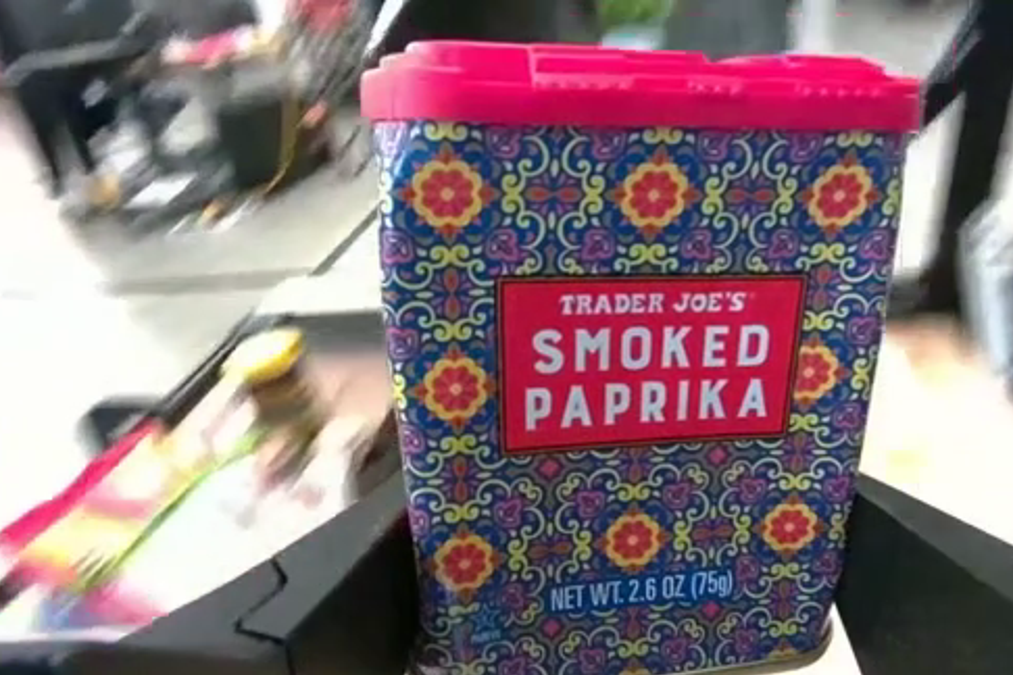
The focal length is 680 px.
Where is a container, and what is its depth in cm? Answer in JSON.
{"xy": [643, 196], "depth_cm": 7.2}
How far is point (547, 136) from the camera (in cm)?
6.8
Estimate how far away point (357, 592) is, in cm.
7.3
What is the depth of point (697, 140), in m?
0.071
